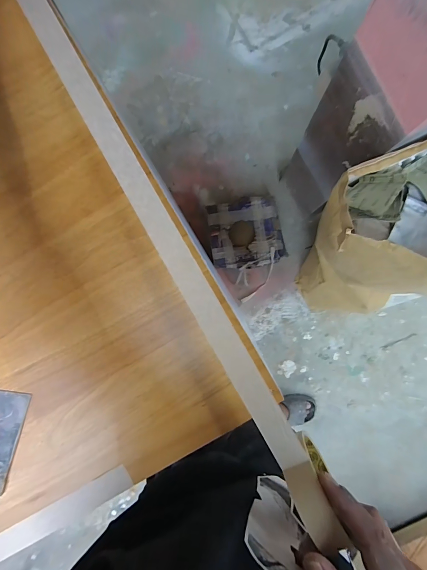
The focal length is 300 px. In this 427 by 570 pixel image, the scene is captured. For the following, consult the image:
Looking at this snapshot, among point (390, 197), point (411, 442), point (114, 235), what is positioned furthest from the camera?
point (411, 442)

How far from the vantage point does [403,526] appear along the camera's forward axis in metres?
1.176

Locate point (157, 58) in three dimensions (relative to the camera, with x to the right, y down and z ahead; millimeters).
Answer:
(-241, -969, 1277)

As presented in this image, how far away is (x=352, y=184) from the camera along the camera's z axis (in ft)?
2.491

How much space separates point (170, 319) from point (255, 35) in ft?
4.757

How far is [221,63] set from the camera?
4.126 feet

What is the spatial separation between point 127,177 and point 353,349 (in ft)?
4.057

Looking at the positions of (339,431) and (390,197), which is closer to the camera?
(390,197)

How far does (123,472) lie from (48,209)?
0.863ft

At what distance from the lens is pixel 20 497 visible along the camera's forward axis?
29.1 cm

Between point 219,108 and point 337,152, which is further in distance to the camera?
point 219,108

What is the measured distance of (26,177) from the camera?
288 mm

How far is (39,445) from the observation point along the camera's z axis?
290 millimetres

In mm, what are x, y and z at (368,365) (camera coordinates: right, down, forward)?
(647, 334, 1246)

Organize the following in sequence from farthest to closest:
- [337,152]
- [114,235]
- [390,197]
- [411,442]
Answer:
1. [411,442]
2. [337,152]
3. [390,197]
4. [114,235]

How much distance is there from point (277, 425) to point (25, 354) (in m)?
0.246

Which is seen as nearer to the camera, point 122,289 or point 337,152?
point 122,289

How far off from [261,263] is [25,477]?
3.420 ft

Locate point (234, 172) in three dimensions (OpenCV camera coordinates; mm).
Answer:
(89, -480, 1270)

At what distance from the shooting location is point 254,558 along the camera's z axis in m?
0.223

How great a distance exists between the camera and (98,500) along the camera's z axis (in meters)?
0.287

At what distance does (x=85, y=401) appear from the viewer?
0.947 ft

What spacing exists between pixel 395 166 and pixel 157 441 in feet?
2.440
